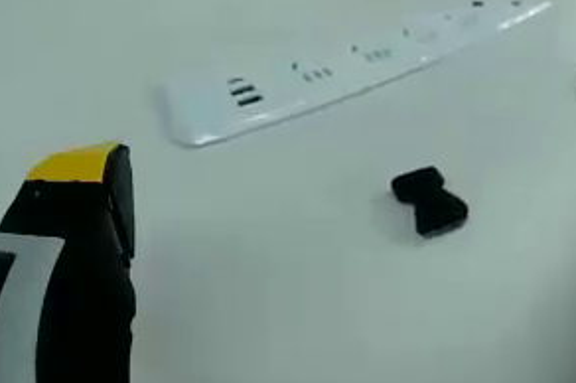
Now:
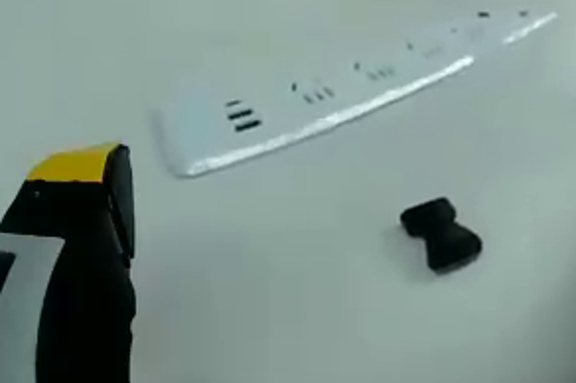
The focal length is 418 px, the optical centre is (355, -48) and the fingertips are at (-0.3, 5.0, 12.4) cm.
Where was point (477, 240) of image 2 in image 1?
[464, 206]
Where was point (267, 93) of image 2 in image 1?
[268, 72]
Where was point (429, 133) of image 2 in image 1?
[422, 109]
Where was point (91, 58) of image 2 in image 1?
[97, 42]
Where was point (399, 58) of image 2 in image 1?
[395, 42]
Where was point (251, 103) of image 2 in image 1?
[253, 80]
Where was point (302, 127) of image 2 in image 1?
[301, 103]
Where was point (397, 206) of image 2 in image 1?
[388, 173]
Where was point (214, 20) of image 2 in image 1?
[217, 7]
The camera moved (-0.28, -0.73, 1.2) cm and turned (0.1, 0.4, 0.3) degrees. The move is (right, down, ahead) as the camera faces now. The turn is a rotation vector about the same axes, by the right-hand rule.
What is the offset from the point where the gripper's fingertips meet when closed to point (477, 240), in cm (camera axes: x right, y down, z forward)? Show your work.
Match in image 1: (464, 206)
Lens distortion: too large to triangulate
Estimated depth ~ 11.5 cm
Right of the camera ~ 4.2 cm
Down from the camera ~ 10.0 cm
Offset = (right, down, depth) - fingertips = (4.2, 10.0, 11.5) - (-0.3, 5.0, 12.4) = (4.5, 5.0, -0.9) cm
Between the fingers? no
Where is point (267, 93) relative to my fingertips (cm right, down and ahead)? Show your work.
Match in image 1: (268, 72)
Lens distortion: too large to triangulate
Estimated depth ~ 21.2 cm
Right of the camera ~ -4.8 cm
Down from the camera ~ 7.6 cm
Offset = (right, down, depth) - fingertips = (-4.8, 7.6, 21.2) - (-0.3, 5.0, 12.4) = (-4.5, 2.6, 8.8) cm
Between the fingers? no
